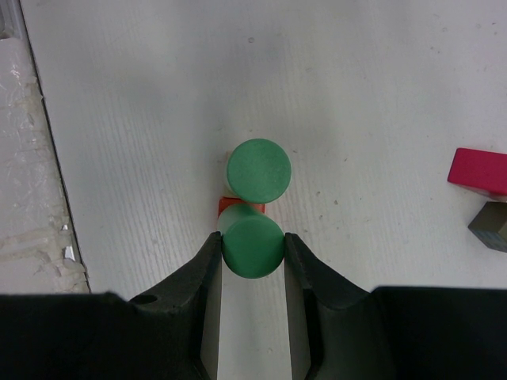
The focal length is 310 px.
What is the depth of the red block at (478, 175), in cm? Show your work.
Actual size ≈ 3.2 cm
Edges: (476, 192), (483, 151)
Size in the image = √((483 − 476)² + (192 − 151)²) = 42 px
Depth = focal length × actual size / size in the image = 310 × 3.2 / 42 = 23.6 cm
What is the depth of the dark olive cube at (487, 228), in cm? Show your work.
Actual size ≈ 3.6 cm
Edges: (487, 202), (487, 246)
Size in the image = 246 − 202 = 44 px
Depth = focal length × actual size / size in the image = 310 × 3.6 / 44 = 25.4 cm
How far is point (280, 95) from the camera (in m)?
0.226
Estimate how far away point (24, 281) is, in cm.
20.1
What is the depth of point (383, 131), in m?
0.238
